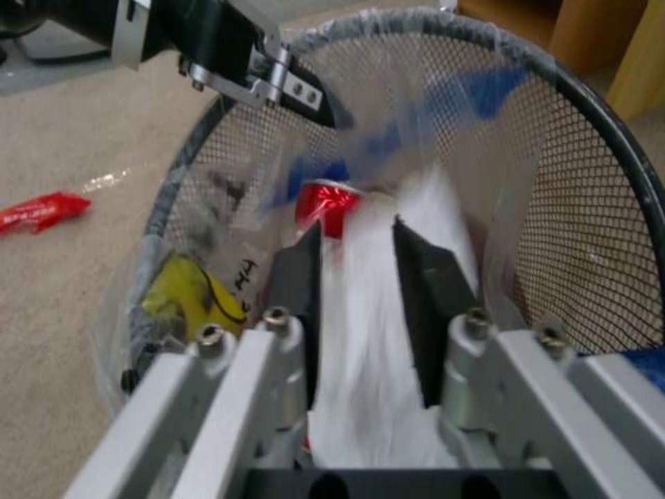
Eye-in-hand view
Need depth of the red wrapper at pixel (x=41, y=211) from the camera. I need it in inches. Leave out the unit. 27.1
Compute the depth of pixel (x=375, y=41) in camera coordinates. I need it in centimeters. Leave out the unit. 23.6
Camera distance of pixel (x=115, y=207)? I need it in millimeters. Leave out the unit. 742
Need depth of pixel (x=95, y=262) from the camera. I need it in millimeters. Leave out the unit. 662
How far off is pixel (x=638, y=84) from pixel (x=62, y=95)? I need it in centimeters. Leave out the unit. 155.2
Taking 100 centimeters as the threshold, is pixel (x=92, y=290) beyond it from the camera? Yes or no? no
